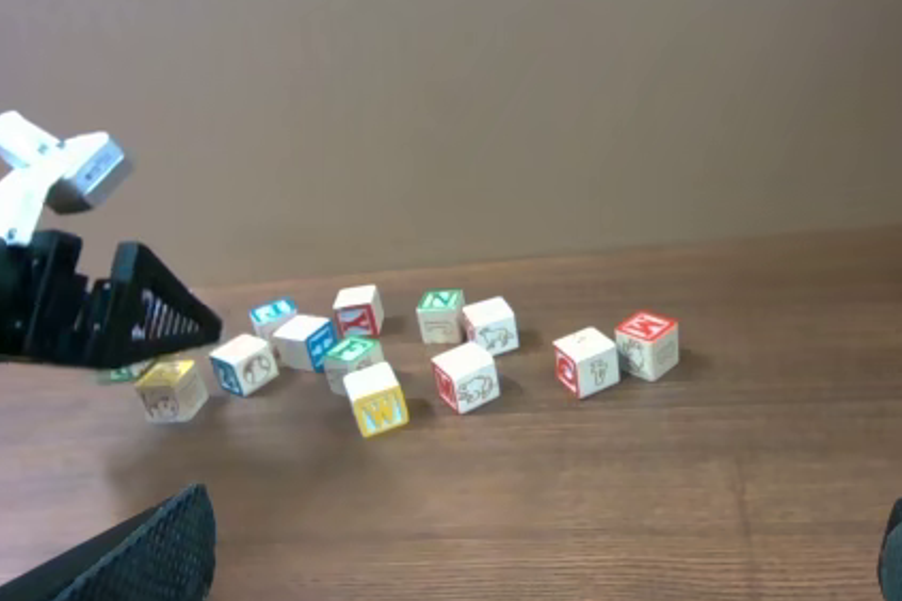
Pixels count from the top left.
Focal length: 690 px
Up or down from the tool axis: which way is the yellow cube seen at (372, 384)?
You'd move down.
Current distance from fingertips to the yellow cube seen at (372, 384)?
Around 0.344 m, I'd say.
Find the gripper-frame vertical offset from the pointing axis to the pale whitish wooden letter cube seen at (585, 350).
You'd move 0.149 m down.
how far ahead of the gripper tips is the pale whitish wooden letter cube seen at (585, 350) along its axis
0.301 m.
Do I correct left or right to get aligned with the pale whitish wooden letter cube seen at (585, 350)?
Going by the photo, right.
